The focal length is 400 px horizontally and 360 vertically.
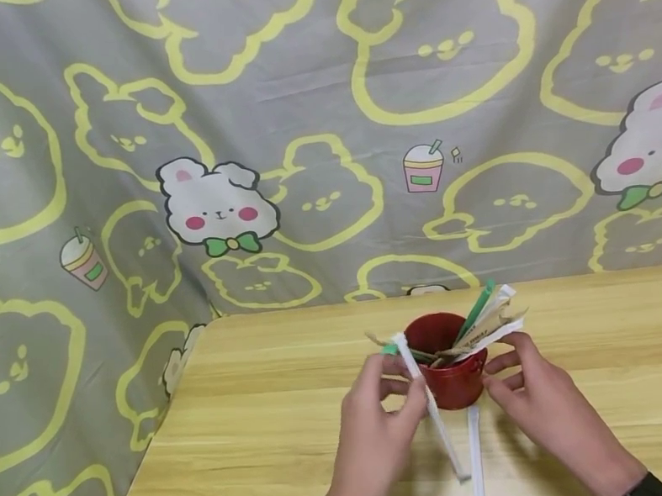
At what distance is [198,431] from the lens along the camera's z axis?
59.6 centimetres

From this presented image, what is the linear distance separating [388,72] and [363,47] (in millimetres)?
42

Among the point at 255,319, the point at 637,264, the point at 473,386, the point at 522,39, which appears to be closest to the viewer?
the point at 522,39

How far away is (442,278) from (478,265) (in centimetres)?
6.4

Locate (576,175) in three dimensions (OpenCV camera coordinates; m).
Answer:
(0.326, -0.107, 0.504)

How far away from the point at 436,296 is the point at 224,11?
523 mm

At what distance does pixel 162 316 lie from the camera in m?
0.68

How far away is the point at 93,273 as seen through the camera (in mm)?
529

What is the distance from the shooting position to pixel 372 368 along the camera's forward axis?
369 mm

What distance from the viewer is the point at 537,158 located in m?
0.50

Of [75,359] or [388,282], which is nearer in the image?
[75,359]

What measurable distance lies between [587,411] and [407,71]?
0.44 m

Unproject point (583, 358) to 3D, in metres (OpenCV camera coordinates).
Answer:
(0.341, 0.166, 0.506)

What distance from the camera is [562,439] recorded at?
31.8 centimetres

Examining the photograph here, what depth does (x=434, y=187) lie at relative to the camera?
539 mm

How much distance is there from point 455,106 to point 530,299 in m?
0.36

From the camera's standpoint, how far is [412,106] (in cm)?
48.6

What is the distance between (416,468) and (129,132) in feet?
1.95

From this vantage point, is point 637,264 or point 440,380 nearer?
point 440,380

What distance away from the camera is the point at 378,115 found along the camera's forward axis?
1.642 feet

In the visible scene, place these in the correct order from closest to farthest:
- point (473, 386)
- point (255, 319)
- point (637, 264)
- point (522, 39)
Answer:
1. point (522, 39)
2. point (473, 386)
3. point (637, 264)
4. point (255, 319)

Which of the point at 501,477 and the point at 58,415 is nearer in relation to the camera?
the point at 501,477

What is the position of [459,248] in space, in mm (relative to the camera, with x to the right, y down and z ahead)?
(205, 0, 615)
